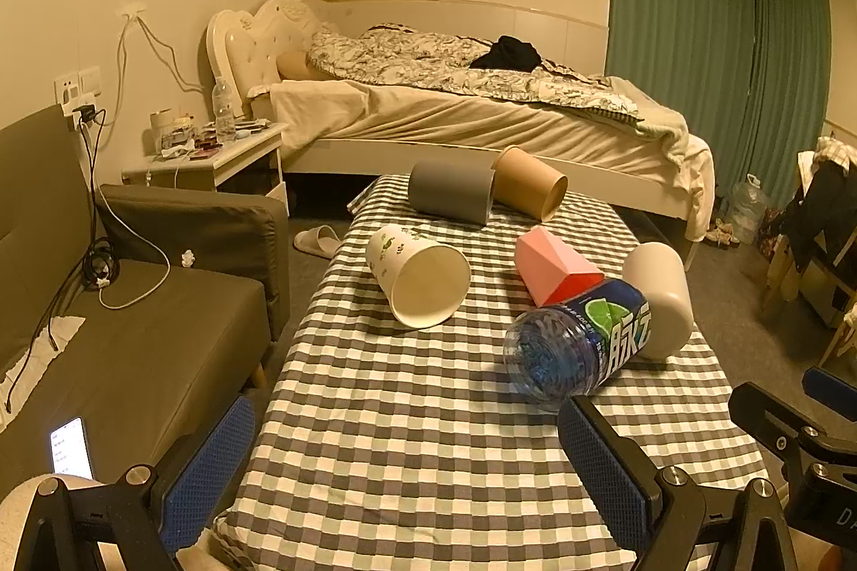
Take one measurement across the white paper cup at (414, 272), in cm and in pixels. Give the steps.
Real span ≈ 6.9 cm
Edge pixels: (395, 318), (429, 239)
Span in the image = sqrt((429 - 395)^2 + (318 - 239)^2) = 86 px
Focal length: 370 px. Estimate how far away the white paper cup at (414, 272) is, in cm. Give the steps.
Depth = focal length * real span / span in the image = 370 * 6.9 / 86 = 29.7 cm
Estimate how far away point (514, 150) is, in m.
0.47
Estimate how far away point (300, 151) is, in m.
1.33
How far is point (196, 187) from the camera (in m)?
0.87
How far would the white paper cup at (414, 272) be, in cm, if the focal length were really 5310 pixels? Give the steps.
Depth = focal length * real span / span in the image = 5310 * 6.9 / 86 = 426.0 cm
